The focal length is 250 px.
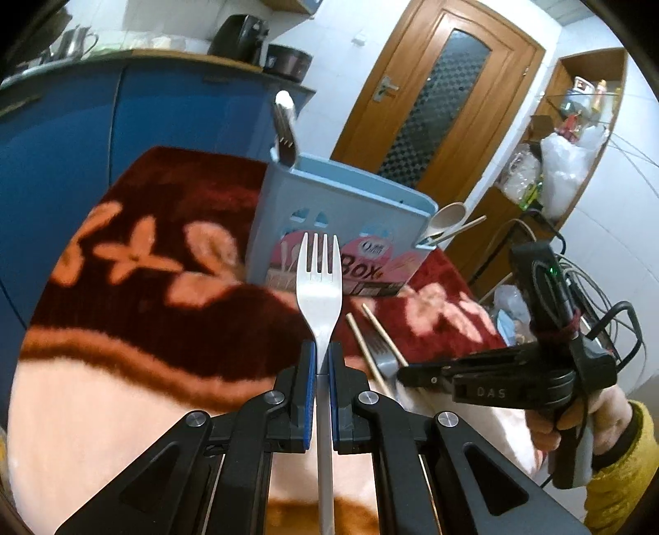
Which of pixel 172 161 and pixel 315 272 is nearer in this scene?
pixel 315 272

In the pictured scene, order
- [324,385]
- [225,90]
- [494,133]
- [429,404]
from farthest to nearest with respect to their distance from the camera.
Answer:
1. [494,133]
2. [225,90]
3. [429,404]
4. [324,385]

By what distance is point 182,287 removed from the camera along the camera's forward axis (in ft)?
0.61

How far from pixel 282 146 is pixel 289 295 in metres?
0.13

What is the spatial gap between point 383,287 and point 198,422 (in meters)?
0.24

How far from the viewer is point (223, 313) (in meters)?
0.19

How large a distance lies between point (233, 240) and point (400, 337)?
7.90 inches

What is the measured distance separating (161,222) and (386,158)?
1.44m

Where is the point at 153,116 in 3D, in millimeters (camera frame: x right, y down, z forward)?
(-443, -428, 441)

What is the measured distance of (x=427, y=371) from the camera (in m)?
0.18

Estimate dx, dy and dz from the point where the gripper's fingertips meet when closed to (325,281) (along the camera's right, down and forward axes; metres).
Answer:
(0.001, -0.035, 0.008)

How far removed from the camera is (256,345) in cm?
17.9

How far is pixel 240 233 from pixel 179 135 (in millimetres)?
615

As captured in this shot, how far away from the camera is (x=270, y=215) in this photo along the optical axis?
18.6cm

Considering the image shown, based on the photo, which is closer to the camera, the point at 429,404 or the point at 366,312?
the point at 429,404

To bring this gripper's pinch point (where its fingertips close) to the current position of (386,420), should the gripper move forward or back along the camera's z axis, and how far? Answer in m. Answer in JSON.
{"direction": "back", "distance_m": 0.066}

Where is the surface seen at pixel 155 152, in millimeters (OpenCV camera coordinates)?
(-301, -231, 337)

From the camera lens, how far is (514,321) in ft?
1.74

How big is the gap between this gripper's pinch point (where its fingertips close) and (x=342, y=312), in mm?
110

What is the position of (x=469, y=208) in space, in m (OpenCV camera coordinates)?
(0.907, -0.461, 1.354)

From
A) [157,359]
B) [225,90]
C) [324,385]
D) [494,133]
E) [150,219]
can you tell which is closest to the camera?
[324,385]

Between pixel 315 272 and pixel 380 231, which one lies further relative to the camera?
pixel 380 231

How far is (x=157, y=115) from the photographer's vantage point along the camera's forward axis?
452 millimetres

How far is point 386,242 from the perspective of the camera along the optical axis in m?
0.22

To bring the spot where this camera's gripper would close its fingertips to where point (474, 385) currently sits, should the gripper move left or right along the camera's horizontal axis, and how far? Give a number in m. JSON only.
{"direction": "right", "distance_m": 0.086}

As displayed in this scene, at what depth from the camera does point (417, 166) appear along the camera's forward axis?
1.34 m

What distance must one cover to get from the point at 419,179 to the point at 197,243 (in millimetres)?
1470
